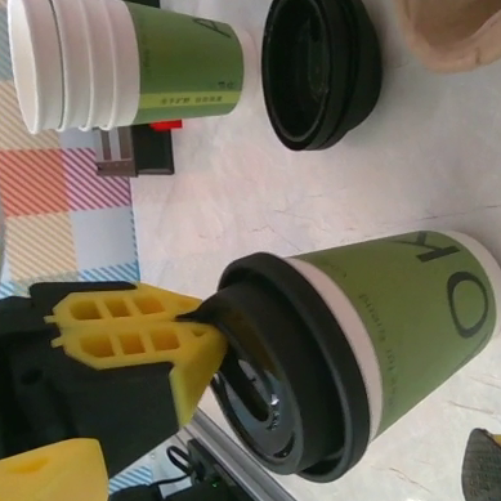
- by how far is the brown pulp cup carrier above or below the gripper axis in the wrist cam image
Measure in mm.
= up: 77
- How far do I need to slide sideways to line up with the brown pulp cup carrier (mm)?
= right: 73
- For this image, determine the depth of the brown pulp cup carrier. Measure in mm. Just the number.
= 198
